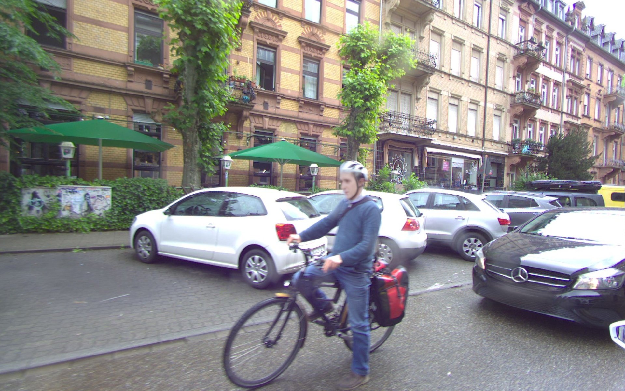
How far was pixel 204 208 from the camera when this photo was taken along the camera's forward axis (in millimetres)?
5161

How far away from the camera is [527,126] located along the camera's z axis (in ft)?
89.1

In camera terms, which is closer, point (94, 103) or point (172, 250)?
point (172, 250)

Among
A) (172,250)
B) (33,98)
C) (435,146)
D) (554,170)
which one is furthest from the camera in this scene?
(554,170)

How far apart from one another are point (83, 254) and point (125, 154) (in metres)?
6.84

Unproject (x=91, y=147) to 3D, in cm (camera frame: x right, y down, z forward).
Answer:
(-788, -172, 1129)

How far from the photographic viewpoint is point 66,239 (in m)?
6.76

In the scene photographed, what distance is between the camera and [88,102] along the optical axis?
36.7 ft

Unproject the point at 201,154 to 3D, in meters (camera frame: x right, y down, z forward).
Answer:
(-3.71, -1.36, 10.46)

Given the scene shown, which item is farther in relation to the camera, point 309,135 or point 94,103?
point 309,135

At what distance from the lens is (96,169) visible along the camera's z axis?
11382 millimetres

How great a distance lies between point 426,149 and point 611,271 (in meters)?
17.4

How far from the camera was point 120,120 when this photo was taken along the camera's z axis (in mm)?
11652

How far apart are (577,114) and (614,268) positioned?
36.7 metres

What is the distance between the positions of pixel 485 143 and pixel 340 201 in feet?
80.2

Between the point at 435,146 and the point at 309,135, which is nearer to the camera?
the point at 309,135

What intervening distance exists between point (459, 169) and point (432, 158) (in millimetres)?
2456

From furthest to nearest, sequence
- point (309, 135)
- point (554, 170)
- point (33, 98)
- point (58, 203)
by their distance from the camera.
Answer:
point (554, 170)
point (309, 135)
point (58, 203)
point (33, 98)

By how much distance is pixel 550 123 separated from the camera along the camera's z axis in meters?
28.9

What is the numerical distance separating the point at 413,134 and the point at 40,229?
54.3 ft

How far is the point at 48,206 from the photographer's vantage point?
749cm

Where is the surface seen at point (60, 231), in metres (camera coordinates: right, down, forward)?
(-5.96, 0.75, 7.50)

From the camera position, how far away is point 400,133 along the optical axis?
17834 millimetres
